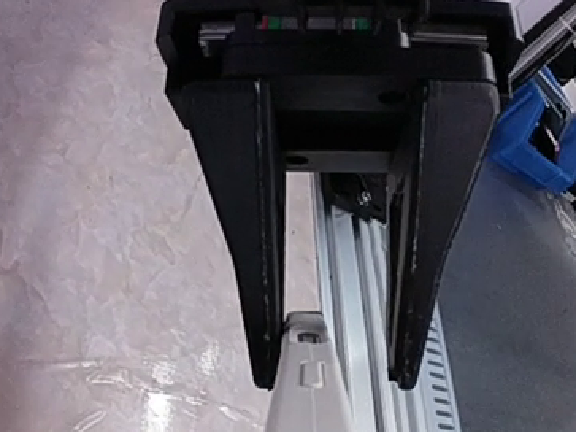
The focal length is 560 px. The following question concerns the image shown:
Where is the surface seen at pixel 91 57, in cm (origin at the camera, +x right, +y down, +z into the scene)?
(-14.7, -11.7, 38.9)

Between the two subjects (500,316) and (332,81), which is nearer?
(332,81)

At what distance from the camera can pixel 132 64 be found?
414mm

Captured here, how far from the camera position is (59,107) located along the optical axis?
0.343 m

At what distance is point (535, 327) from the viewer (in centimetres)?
56.6

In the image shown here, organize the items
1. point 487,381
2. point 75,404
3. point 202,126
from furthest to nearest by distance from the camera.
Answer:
point 487,381 > point 75,404 > point 202,126

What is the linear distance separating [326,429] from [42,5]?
413mm

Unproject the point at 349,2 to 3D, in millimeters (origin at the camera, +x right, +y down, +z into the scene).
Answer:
(11, -38, 95)

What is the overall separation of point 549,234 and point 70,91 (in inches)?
26.20

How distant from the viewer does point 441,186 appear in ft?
0.429

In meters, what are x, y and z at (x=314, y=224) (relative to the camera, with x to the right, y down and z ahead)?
(0.021, 0.007, 0.437)

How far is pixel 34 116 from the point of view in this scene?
0.326 metres

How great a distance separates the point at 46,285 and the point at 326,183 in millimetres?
261

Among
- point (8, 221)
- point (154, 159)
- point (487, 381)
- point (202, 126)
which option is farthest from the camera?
point (487, 381)

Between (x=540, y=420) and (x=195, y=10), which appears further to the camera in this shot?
(x=540, y=420)

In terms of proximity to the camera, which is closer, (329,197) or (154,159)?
(154,159)

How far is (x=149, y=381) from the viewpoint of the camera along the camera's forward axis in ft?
0.911

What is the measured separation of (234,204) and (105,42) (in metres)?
0.329

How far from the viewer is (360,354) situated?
15.04 inches

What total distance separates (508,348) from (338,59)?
0.453 m

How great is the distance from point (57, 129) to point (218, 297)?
14.7 cm

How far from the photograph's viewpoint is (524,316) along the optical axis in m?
0.564

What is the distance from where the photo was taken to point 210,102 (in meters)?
0.137
